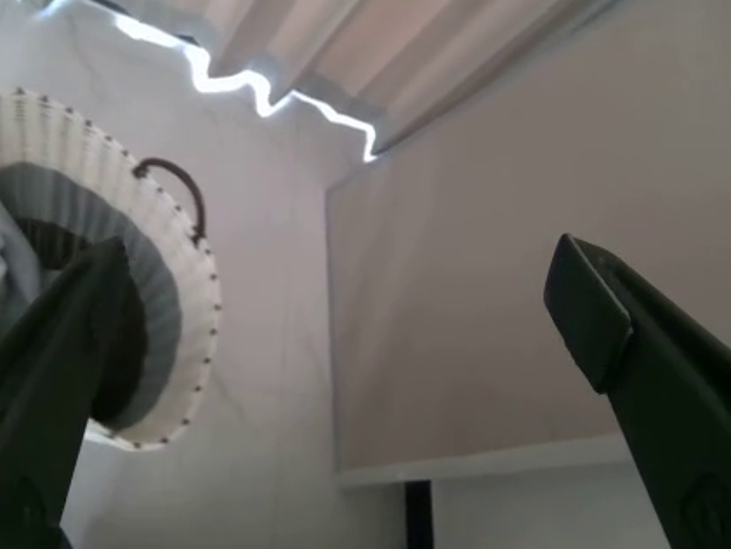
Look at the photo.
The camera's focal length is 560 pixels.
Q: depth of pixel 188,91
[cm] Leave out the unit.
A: 148.9
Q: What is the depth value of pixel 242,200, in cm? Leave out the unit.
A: 146.7
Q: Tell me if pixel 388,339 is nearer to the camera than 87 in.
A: yep
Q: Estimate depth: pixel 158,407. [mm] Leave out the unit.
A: 824
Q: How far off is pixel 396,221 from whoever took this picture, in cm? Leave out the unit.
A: 141.4
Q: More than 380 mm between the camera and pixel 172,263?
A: yep
